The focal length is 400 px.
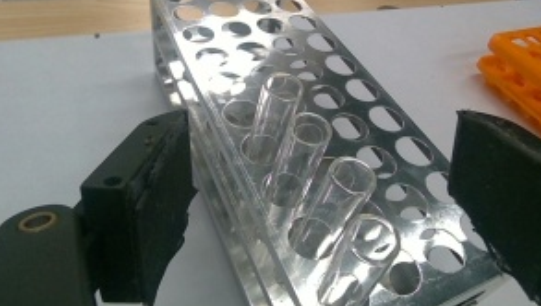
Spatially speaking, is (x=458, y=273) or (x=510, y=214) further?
(x=458, y=273)

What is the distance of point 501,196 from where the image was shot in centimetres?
8.5

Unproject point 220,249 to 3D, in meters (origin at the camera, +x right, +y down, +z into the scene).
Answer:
(-0.027, 0.053, 0.224)

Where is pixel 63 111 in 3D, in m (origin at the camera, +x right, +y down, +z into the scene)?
(-0.141, -0.029, 0.275)

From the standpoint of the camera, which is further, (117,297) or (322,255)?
(322,255)

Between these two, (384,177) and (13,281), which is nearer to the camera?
(13,281)

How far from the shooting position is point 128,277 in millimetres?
72

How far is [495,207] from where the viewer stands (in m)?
0.087

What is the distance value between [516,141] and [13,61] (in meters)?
0.334

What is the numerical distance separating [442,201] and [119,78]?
24.4cm

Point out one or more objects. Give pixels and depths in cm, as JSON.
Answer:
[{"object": "shiny perforated metal rack", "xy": [333, 150], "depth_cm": 18.4}]

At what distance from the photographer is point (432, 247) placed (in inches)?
6.19

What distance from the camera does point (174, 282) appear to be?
0.208 m

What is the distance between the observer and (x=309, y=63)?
0.750 ft

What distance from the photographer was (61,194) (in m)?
0.232

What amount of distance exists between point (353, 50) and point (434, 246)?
264mm

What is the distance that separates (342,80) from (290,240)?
0.351 feet

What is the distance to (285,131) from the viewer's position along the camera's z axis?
186 mm
